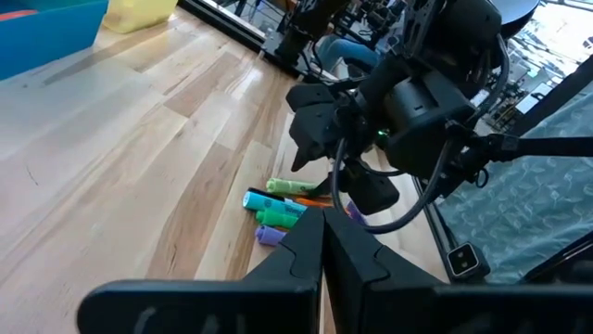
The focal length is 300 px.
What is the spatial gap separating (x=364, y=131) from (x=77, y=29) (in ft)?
1.19

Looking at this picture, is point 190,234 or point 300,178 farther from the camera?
point 300,178

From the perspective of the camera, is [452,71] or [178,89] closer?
[452,71]

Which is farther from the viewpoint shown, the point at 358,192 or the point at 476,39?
the point at 358,192

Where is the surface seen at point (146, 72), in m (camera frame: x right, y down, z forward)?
(-0.219, -0.140, 0.431)

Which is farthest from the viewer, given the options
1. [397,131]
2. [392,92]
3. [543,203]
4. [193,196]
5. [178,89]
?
[543,203]

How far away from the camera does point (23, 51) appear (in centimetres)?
30.1

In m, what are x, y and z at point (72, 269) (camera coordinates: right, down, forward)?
(-0.163, 0.072, 0.215)

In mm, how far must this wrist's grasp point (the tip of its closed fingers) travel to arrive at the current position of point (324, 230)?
25

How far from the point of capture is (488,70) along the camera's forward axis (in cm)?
27.1

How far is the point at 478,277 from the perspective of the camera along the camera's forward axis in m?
0.43

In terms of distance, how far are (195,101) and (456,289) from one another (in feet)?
1.50

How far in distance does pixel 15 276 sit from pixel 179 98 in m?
0.29

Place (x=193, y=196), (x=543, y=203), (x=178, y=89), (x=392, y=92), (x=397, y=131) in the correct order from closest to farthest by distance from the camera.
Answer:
(x=397, y=131) < (x=392, y=92) < (x=193, y=196) < (x=178, y=89) < (x=543, y=203)

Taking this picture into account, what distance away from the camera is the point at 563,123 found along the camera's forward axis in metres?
2.11

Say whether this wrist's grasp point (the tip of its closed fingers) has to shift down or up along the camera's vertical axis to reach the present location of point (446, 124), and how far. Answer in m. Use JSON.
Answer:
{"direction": "up", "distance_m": 0.054}

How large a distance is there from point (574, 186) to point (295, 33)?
2.32 meters

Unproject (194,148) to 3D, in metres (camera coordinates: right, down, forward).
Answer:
(-0.129, -0.026, 0.371)

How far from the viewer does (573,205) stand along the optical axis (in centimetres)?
197.5

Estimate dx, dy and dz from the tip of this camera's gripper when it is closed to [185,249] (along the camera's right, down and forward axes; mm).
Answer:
(-112, 53, 162)

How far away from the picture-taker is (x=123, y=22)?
1.516 ft

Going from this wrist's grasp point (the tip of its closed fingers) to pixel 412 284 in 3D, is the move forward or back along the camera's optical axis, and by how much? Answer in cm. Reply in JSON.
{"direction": "back", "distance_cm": 5.4}

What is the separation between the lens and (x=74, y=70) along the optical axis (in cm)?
35.8

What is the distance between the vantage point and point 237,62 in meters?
0.62

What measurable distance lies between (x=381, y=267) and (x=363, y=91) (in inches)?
10.90

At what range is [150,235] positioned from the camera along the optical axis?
0.26m

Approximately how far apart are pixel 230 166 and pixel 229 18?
0.53 m
